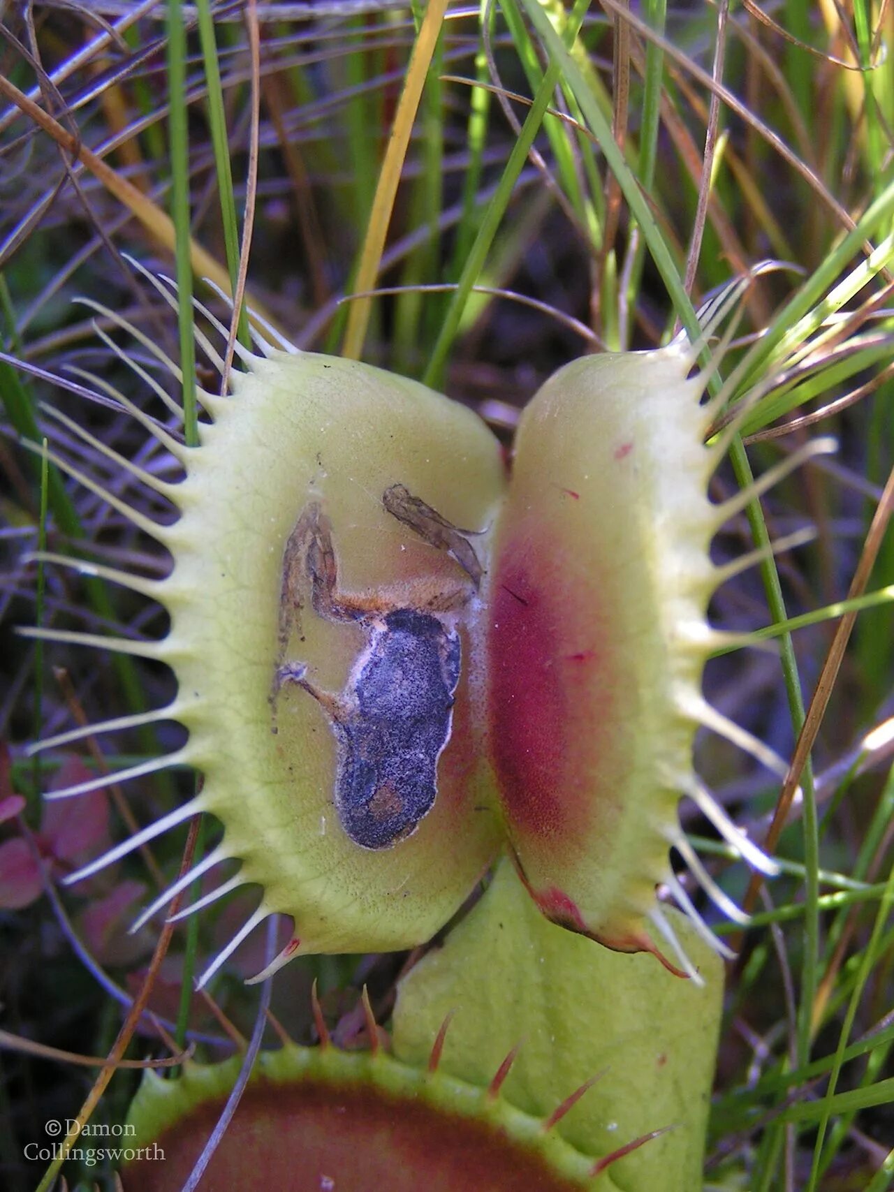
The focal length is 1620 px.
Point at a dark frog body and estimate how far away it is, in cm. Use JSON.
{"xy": [381, 675], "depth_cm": 8.3}
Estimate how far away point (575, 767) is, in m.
0.08
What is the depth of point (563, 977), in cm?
8.9
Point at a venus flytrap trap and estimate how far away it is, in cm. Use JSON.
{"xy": [438, 642], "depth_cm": 8.5}
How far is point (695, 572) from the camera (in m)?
0.07
